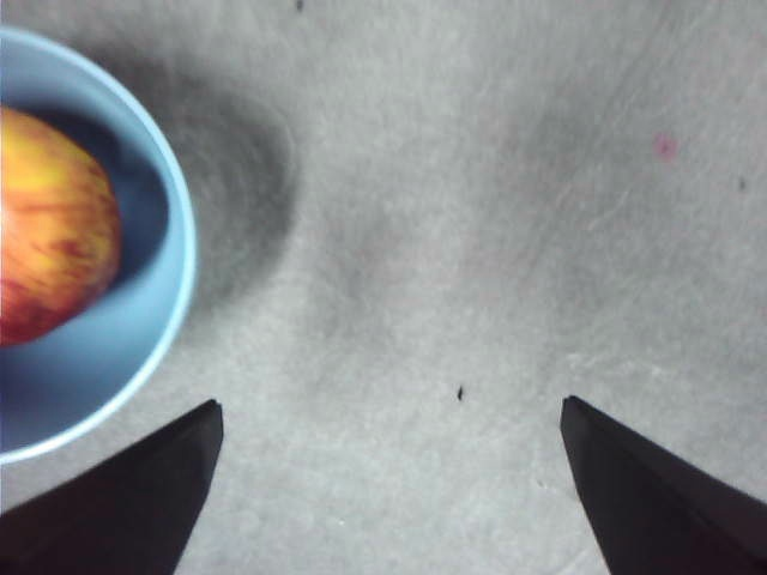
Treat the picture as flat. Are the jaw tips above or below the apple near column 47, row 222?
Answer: The jaw tips appear below the apple near column 47, row 222 in the picture.
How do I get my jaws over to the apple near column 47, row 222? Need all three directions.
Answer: From the current fingertip position, the apple near column 47, row 222 is reached by moving 3.6 inches to the left, 1.4 inches up and 1.3 inches forward.
